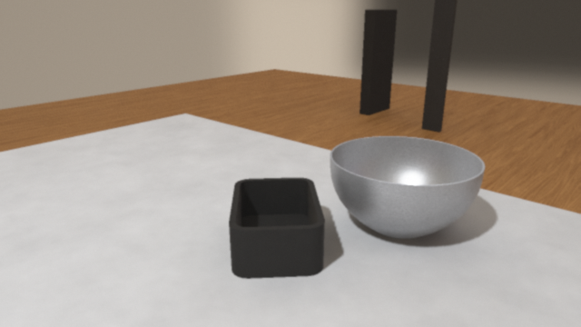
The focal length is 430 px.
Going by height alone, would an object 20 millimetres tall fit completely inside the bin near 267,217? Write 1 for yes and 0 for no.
1
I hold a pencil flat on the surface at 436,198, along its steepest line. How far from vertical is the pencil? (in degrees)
5
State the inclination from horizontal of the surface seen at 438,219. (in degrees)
65
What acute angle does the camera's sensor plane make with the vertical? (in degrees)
20
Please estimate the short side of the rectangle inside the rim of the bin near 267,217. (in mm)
73
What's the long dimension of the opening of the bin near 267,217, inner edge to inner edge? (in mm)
106
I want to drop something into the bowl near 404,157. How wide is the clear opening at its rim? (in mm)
150
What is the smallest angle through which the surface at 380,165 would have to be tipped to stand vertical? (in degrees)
22
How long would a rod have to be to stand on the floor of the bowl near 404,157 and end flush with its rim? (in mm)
76
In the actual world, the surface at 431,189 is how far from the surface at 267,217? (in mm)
184
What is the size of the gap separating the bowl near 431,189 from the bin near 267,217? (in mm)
19
